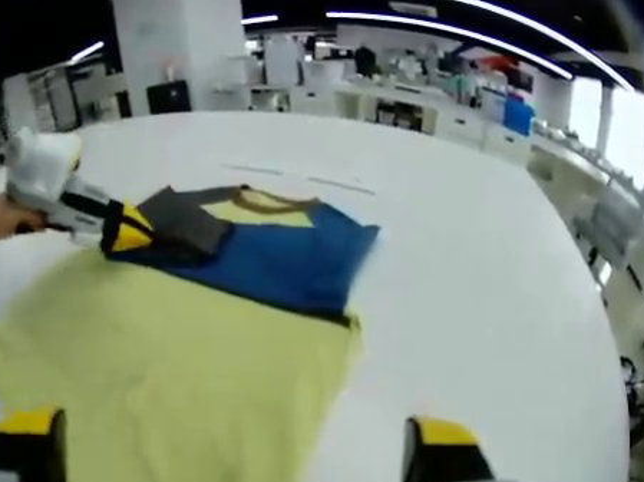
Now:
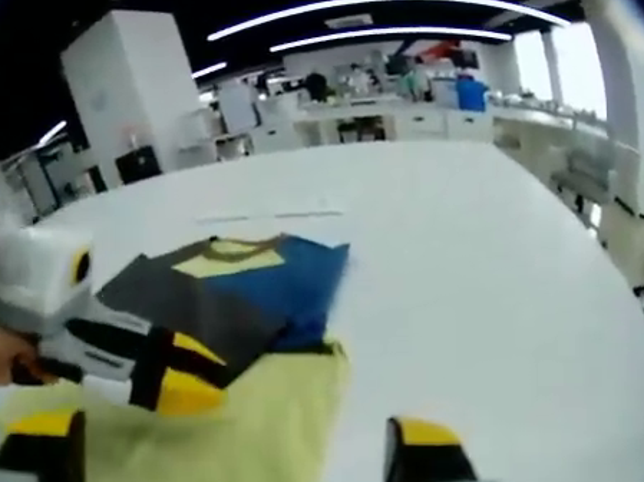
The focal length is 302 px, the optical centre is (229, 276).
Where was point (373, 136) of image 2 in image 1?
[409, 124]
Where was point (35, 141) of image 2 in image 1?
[67, 57]
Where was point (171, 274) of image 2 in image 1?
[197, 212]
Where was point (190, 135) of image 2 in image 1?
[227, 78]
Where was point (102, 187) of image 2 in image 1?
[127, 113]
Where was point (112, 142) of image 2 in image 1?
[147, 71]
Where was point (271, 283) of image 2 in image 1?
[297, 243]
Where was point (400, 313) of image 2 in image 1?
[413, 303]
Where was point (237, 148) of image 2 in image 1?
[270, 101]
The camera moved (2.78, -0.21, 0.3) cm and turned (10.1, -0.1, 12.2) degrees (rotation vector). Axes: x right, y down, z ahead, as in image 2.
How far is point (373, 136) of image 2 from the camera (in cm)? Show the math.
In image 1: (409, 124)
Lens distortion: too large to triangulate
Estimated depth ≈ 414.9 cm
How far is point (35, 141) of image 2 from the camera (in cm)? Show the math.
In image 1: (67, 57)
Lens distortion: too large to triangulate
Estimated depth ≈ 507.6 cm
